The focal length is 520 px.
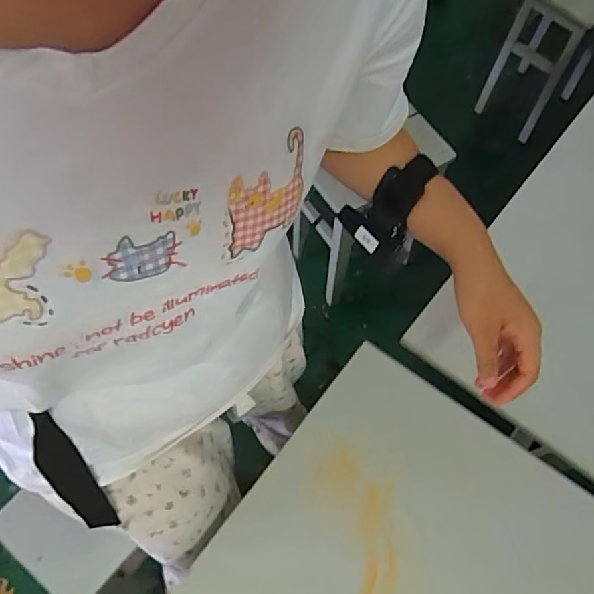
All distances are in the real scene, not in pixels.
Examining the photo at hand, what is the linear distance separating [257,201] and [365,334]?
3.892 feet

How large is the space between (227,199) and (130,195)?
0.049m

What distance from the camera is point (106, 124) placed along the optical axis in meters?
0.218

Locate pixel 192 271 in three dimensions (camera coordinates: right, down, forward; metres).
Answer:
(-0.056, -0.013, 0.287)

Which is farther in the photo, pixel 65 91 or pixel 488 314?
pixel 488 314

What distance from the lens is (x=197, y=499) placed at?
0.586m

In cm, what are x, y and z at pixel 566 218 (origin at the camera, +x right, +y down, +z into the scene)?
(92.3, -26.3, 177.3)

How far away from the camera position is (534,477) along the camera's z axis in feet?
1.951

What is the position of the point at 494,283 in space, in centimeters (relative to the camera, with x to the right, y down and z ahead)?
(15.8, -1.0, 41.1)

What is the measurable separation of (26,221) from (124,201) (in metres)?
0.040

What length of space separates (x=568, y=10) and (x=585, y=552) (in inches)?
55.88

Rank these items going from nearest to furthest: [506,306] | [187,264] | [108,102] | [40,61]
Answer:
1. [40,61]
2. [108,102]
3. [187,264]
4. [506,306]

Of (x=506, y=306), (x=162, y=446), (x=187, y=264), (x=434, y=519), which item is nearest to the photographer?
(x=187, y=264)

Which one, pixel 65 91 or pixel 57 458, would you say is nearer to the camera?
pixel 65 91

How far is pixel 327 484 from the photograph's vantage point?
601 millimetres

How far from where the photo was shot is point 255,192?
0.279 m

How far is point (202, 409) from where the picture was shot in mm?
471

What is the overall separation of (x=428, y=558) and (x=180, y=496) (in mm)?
286

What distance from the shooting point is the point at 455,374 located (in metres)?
0.656

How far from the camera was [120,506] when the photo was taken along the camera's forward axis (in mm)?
536

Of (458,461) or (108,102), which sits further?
(458,461)

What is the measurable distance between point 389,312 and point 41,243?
4.121 feet

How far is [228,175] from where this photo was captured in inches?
10.41
